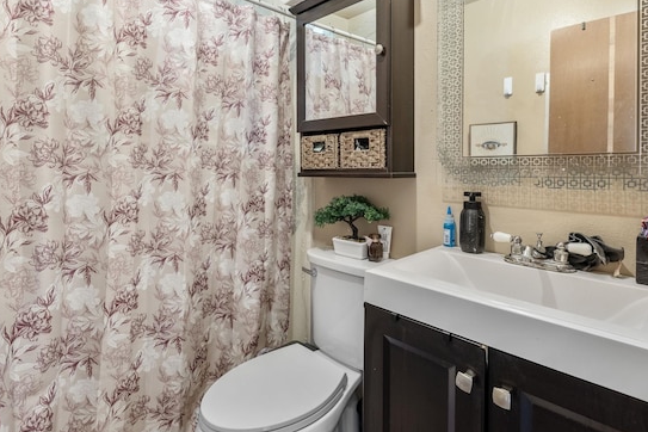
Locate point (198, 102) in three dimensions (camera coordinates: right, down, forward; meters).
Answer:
(-0.50, -0.46, 1.43)

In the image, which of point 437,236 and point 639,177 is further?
point 437,236

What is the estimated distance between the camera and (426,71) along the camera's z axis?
1.22 m

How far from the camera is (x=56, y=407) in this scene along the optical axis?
4.05 ft

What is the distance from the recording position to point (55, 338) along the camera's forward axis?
121 centimetres

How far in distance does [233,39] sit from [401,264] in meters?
1.16

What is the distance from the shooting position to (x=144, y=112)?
1304 mm

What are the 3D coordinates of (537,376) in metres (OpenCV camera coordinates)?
(0.39, 0.29, 0.64)

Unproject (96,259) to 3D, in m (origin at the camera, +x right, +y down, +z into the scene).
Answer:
(-0.78, 0.15, 1.27)

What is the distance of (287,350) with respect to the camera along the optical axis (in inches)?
55.8

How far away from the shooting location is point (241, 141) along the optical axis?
1.53 meters

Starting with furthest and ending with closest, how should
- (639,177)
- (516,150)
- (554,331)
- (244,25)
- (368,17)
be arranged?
(244,25)
(368,17)
(516,150)
(639,177)
(554,331)

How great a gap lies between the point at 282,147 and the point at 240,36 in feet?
1.65

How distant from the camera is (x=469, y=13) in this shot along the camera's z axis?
110 cm

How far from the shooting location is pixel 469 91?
1119mm

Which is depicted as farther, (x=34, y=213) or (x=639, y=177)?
(x=34, y=213)

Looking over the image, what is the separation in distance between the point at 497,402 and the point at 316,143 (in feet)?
3.55

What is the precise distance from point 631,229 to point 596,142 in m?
0.24

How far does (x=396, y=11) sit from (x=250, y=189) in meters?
0.92

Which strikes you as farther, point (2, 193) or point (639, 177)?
point (2, 193)

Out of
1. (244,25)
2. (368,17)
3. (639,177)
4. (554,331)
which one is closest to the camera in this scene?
(554,331)

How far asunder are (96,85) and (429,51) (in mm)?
1148

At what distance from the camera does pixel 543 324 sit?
625 mm
